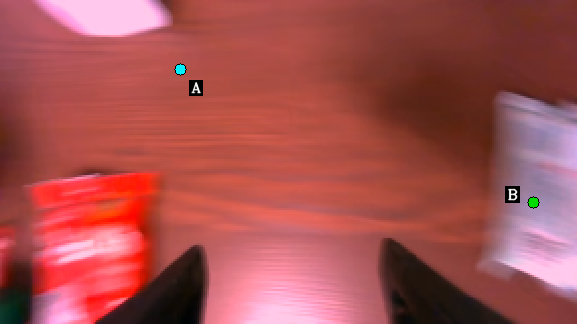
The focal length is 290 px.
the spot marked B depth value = 21.5 centimeters
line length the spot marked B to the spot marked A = 33.3 centimeters
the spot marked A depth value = 30.6 centimeters
